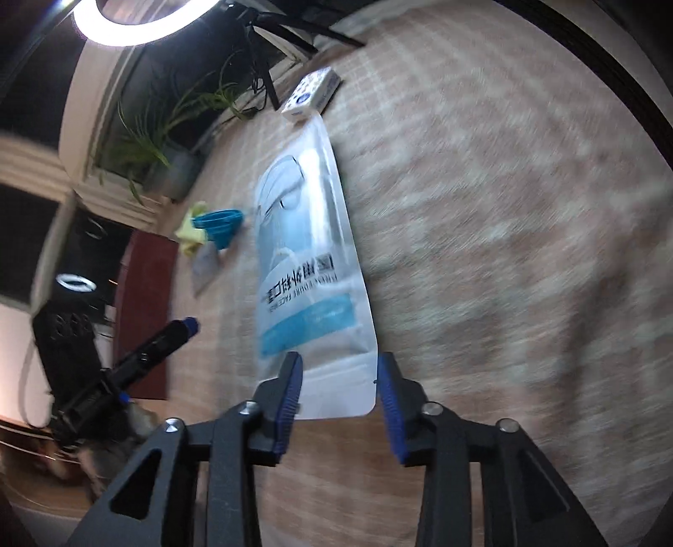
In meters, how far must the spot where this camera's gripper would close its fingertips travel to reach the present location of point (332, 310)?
0.032

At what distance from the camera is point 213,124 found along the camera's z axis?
491 mm

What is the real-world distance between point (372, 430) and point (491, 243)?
13.2 cm

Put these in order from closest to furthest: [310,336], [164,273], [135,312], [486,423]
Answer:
[486,423], [310,336], [135,312], [164,273]

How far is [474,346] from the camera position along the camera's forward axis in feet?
0.396

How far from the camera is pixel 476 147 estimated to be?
0.451 feet

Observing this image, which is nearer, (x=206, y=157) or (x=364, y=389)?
(x=364, y=389)

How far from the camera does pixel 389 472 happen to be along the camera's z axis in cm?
13.0

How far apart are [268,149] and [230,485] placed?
0.359 metres

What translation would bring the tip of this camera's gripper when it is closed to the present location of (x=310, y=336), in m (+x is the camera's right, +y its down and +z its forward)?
(-0.017, -0.010, 0.023)

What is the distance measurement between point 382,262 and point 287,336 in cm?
7.7

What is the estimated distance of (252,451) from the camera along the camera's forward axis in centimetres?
6.4

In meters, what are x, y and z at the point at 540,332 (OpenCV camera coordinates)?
(0.102, 0.021, 0.100)

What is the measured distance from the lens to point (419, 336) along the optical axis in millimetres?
141

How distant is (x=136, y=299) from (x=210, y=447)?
425 millimetres

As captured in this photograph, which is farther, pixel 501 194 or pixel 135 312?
pixel 135 312

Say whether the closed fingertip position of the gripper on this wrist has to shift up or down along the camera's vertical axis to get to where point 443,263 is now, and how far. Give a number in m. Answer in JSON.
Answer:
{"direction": "up", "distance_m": 0.053}

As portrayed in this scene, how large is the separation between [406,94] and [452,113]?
0.060 meters

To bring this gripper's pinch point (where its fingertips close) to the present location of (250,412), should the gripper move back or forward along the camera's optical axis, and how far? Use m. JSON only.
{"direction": "back", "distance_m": 0.054}

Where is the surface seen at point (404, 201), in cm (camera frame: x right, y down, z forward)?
(4.5, -6.1, 16.5)

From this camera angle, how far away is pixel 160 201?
698 mm

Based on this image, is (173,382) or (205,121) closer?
(173,382)

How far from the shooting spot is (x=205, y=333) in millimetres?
296

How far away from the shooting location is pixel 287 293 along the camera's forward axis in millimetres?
169

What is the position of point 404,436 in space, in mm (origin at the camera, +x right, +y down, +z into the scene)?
(20, 44, 69)

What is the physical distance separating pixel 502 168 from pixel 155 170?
1.979ft

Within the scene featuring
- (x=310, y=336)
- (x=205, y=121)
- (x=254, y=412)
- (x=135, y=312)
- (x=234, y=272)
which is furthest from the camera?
(x=205, y=121)
